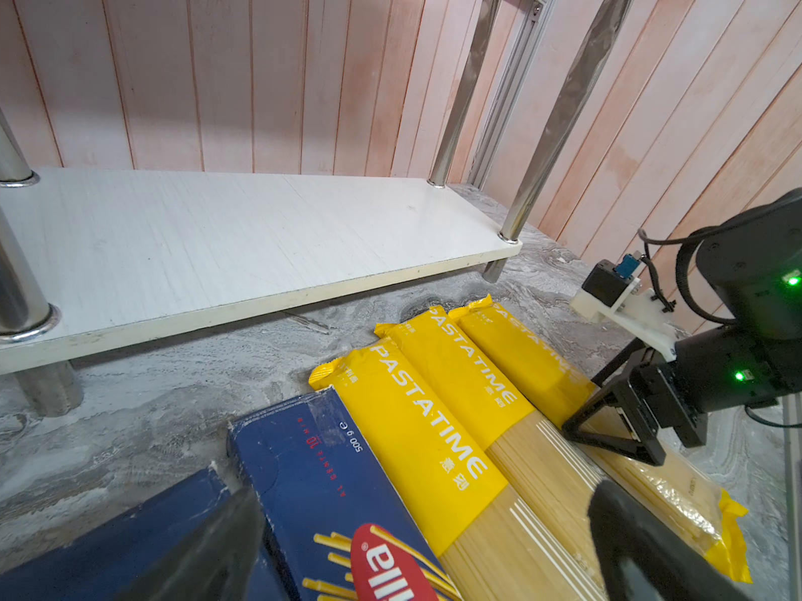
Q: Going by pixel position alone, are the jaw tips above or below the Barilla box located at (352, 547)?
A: Above
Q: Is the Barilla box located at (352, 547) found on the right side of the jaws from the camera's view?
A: No
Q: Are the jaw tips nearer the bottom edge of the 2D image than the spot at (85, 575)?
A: No
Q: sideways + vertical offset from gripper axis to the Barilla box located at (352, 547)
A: Left: 3.7 cm / down: 8.8 cm
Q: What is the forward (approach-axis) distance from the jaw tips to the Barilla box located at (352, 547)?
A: Roughly 3.7 cm
